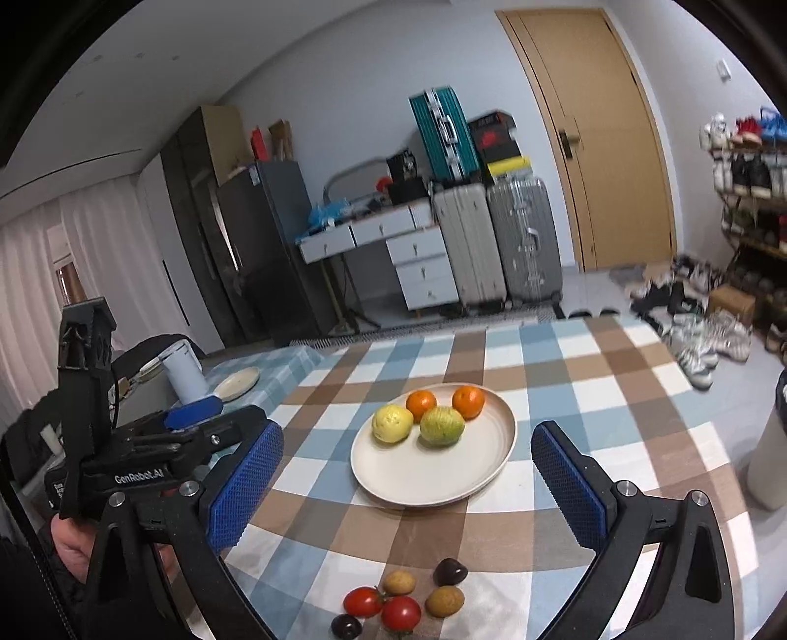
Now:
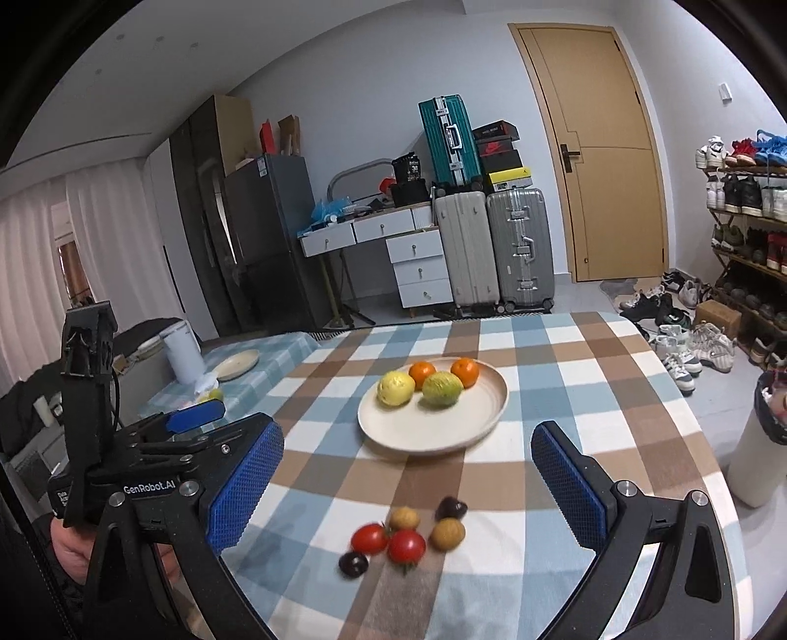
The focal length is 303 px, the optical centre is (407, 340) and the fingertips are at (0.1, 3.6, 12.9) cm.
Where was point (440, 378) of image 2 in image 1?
[438, 418]
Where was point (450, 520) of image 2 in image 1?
[447, 588]
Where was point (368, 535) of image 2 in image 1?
[360, 600]
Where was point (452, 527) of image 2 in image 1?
[449, 596]
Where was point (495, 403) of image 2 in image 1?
[502, 437]
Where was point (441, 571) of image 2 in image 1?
[439, 636]
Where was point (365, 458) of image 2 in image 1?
[360, 505]
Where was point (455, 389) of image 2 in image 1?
[455, 428]
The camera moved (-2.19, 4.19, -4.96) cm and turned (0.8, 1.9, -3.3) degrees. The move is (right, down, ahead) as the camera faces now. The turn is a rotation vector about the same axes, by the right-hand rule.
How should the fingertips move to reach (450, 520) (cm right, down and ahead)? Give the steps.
In image 1: (447, 588)
Lens distortion: too large to triangulate
Depth ≈ 21.9 cm
Right of the camera ≈ 3.6 cm
Down from the camera ≈ 15.0 cm
Offset = (right, down, depth) − fingertips = (3.6, 15.0, 21.9) − (0.1, 3.6, 12.9) = (3.5, 11.4, 9.0) cm
Between the fingers? no
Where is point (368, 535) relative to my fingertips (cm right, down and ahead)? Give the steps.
In image 1: (360, 600)
Lens distortion: too large to triangulate
Depth ≈ 21.6 cm
Right of the camera ≈ -3.3 cm
Down from the camera ≈ 16.5 cm
Offset = (right, down, depth) − fingertips = (-3.3, 16.5, 21.6) − (0.1, 3.6, 12.9) = (-3.4, 12.9, 8.7) cm
Between the fingers? no
